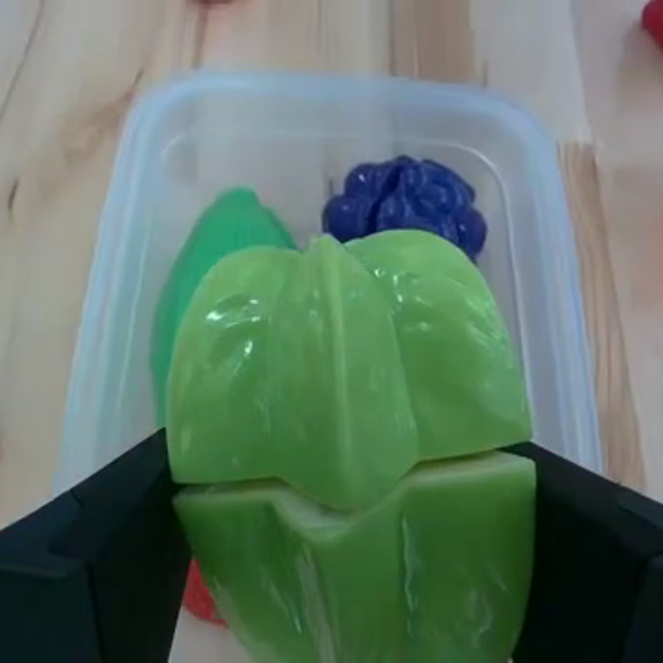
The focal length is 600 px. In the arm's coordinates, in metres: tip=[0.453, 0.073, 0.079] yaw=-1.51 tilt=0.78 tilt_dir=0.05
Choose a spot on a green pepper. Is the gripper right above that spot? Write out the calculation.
Green pepper: at (348, 428)
Where the gripper would land: (320, 442)
Gap right in the picture ≈ 0.001 m
Gap up in the picture ≈ -0.008 m, ignoring height (the point only appears above the landing spot because of the viewpoint)
Picture right, in the arm's axes = (cos(yaw), sin(yaw)) = (cos(-1.51), sin(-1.51)) = (0.061, -0.998)
Picture up, in the arm's axes = (-sin(yaw), cos(yaw)) = (0.998, 0.061)
Move = gap right × picture right + gap up × picture up = 0.001 × (0.061, -0.998) + (-0.008) × (0.998, 0.061) = (-0.008, -0.001) m
Goal = tip + move = (0.453, 0.073) + (-0.008, -0.001) = (0.445, 0.072) m
Distance to move = √((-0.008)² + (-0.001)²) = 0.008 m
Lined up (within 0.02 m)? 0.008 < 0.02, so yes
